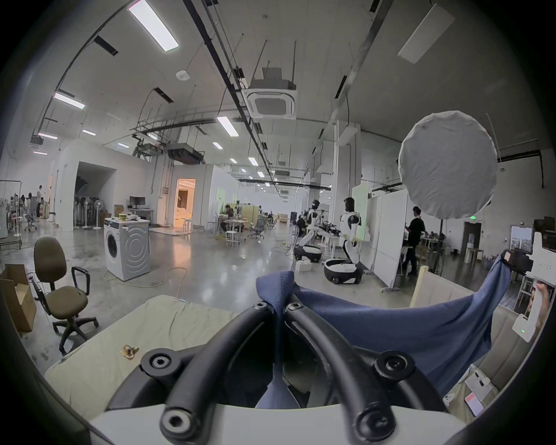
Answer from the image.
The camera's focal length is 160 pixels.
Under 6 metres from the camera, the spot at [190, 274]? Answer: yep
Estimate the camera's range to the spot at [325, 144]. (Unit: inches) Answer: 275.5 inches
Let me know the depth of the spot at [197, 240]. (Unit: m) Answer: 5.047 metres
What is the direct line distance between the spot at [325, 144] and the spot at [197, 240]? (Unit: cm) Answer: 677.6 centimetres
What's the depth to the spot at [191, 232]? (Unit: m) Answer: 6.227 metres
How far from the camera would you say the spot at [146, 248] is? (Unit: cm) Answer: 200.3 centimetres
